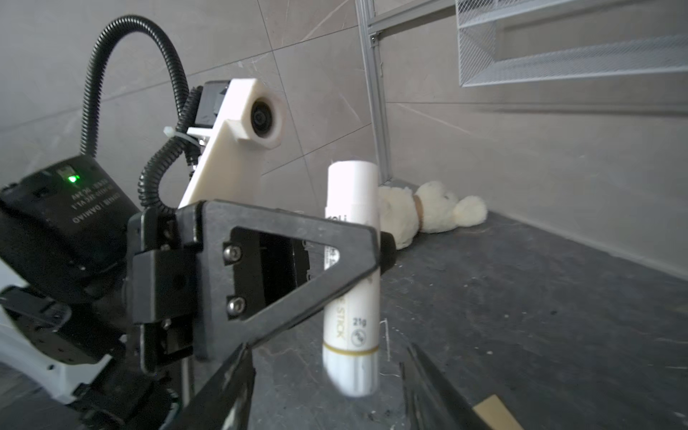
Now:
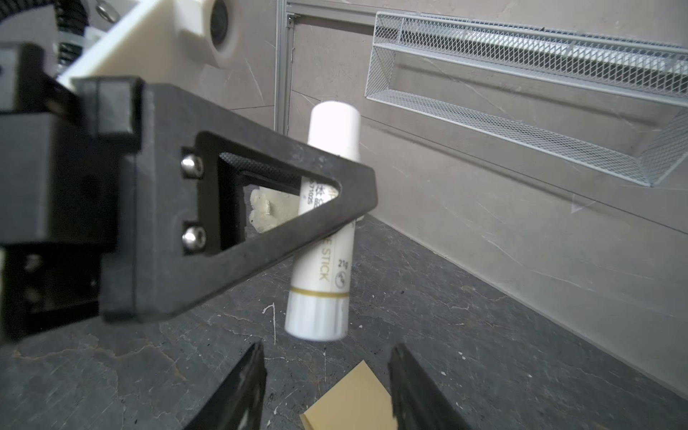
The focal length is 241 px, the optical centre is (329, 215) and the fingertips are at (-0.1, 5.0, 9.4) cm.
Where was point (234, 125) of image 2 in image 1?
[254, 217]
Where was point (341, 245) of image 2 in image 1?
[355, 303]
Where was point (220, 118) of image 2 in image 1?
[244, 214]
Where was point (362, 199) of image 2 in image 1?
[360, 262]
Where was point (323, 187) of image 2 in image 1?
[333, 249]
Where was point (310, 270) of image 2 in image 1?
[329, 327]
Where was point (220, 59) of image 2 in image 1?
[268, 143]
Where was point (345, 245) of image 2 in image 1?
[361, 302]
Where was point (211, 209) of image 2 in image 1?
[252, 279]
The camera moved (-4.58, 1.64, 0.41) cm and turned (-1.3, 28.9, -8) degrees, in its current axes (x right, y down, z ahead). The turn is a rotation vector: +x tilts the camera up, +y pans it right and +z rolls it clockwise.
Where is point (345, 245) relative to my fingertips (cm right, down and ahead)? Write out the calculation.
Same point in image 1: (361, 302)
Lens distortion: small
With the camera's turn undone = (361, 302) rotated by (1.3, -28.9, 8) degrees = (222, 297)
Parallax in x = 222 - 345 = -123 px
Pixels from centre = 222 - 329 = -107 px
Depth = (focal length × move right - pixels from centre × move ahead) / parallax = (241 × (-4.58) - (-107) × 0.41) / (-123) = (-1103.78 - (-43.87)) / (-123) = -1059.91 / (-123) = 8.6 cm
Right of the camera = (x - centre x) × depth / focal length = (345 - 329) × 8.6 / 241 = 0.6 cm
Down from the camera = (y - centre y) × depth / focal length = (245 - 215) × 8.6 / 241 = 1.1 cm
Offset = (right, down, depth) - fingertips = (0.6, 1.1, 8.6) - (-0.1, 5.0, 9.4) = (0.7, -3.9, -0.8) cm
Between the fingers? no
